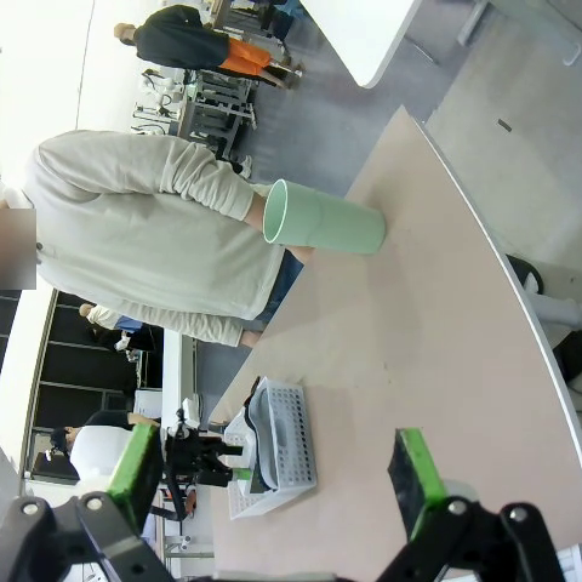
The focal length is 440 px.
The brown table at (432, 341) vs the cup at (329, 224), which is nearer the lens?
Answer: the brown table
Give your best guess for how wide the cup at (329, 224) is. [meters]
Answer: 0.072 m
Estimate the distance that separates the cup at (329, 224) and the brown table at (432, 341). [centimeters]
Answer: 20.1 cm
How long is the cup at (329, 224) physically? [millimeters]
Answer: 173 mm
